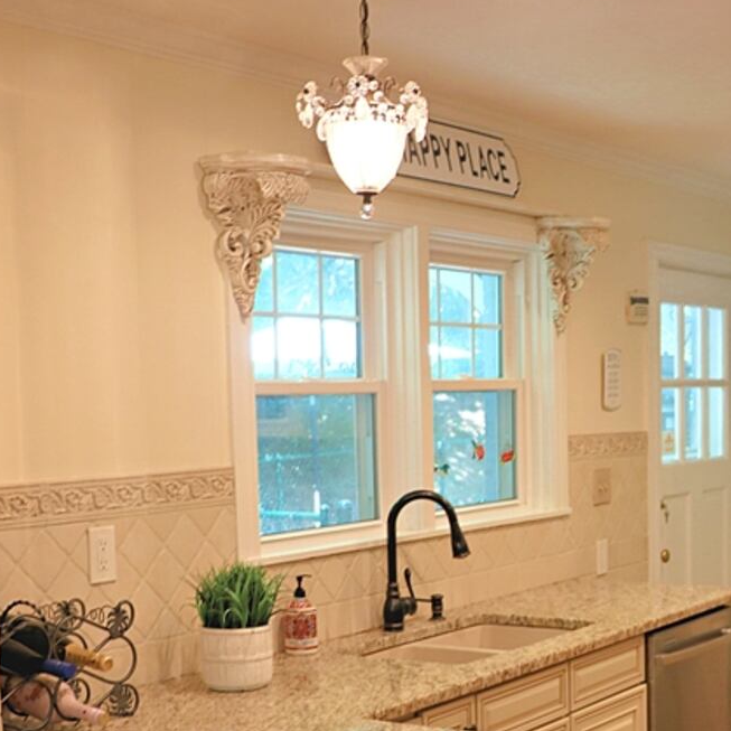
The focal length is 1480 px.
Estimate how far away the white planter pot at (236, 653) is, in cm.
319.7
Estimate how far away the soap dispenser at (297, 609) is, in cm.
357.0
